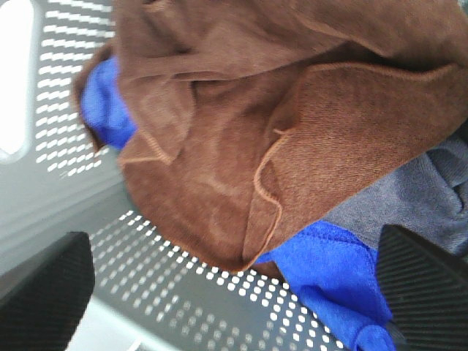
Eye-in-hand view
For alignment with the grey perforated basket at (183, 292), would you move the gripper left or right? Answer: left
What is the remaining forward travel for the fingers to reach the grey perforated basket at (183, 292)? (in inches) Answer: 5.0
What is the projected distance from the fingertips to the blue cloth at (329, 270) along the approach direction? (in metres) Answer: 0.131
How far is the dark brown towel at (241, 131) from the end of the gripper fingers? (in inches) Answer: 6.6
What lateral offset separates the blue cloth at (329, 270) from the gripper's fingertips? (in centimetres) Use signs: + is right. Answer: 7.8
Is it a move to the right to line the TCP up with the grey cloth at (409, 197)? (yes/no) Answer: Yes
